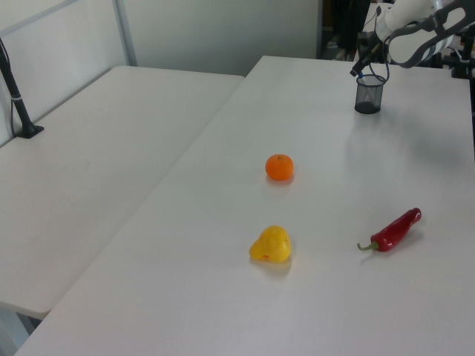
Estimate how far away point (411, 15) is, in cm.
114.6
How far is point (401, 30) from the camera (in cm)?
110.2
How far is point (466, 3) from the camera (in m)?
0.961
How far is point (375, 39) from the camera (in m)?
1.278
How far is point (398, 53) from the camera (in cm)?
111.7
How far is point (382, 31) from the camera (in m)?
1.234
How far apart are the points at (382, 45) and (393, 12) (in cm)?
10.7
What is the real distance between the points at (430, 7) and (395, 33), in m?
0.105
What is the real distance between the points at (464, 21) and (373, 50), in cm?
33.7
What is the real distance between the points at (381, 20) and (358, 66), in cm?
14.9
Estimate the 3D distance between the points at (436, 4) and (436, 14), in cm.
11.3
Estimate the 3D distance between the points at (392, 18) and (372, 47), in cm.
12.0
